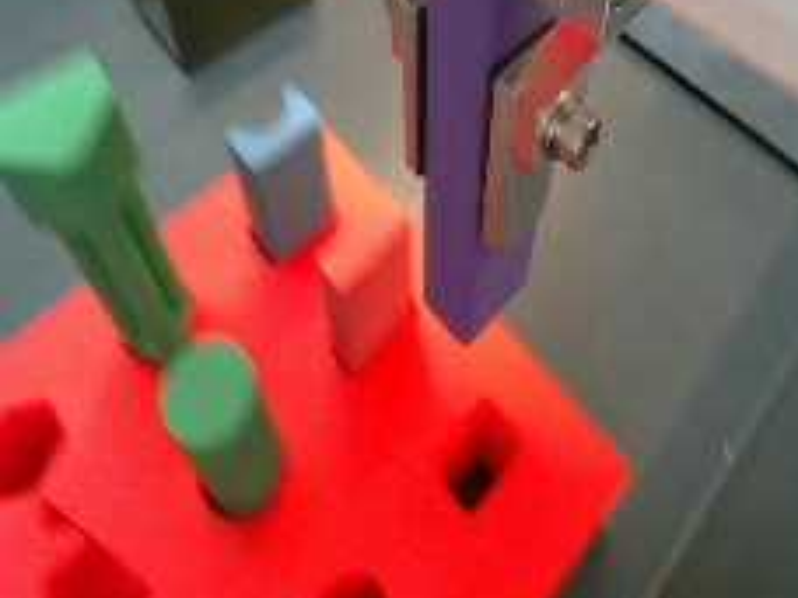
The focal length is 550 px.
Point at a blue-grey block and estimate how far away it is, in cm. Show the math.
Position in the image: (281, 166)
Edges: (244, 184), (324, 160)
Size in the image = √((324 - 244)² + (184 - 160)²) = 84 px
Real size ≈ 3.9 cm
Depth = focal length × real size / size in the image = 550 × 3.9 / 84 = 25.5 cm
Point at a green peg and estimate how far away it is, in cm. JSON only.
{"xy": [68, 145], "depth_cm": 17.2}
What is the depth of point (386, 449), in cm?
23.7
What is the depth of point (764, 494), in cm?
24.6
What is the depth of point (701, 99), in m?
0.420
